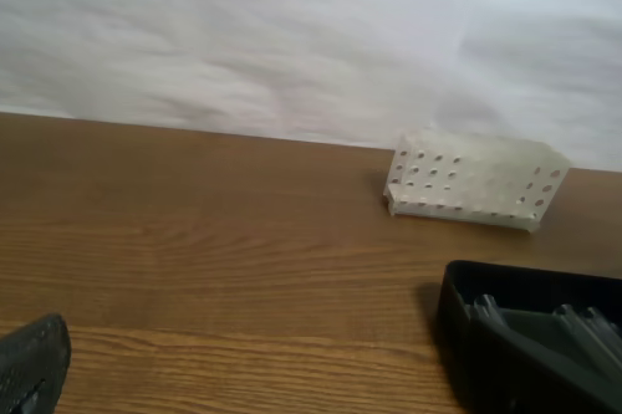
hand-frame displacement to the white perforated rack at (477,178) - 24 cm right, 12 cm down, 36 cm forward.
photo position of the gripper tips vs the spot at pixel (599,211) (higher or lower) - Lower.
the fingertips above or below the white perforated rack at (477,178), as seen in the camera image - Below.
